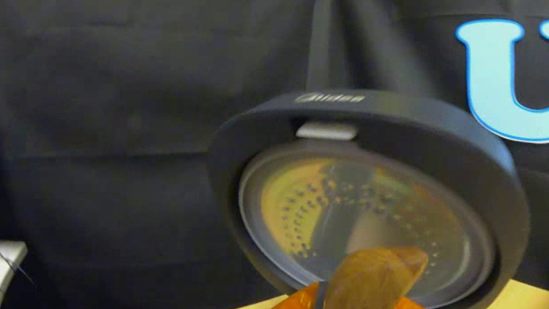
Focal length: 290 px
what is the distance from camera to pixel (x=355, y=80) minus the distance to pixel (x=533, y=119) Answer: Just about 43.8cm.
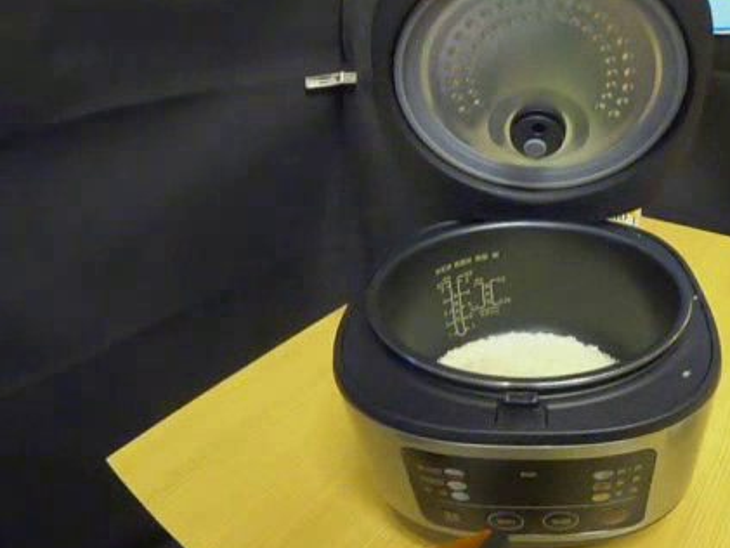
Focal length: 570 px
what is the distance from camera to pixel (x=219, y=371) minus the distance to pixel (x=560, y=56) Answer: Just about 67.7cm.
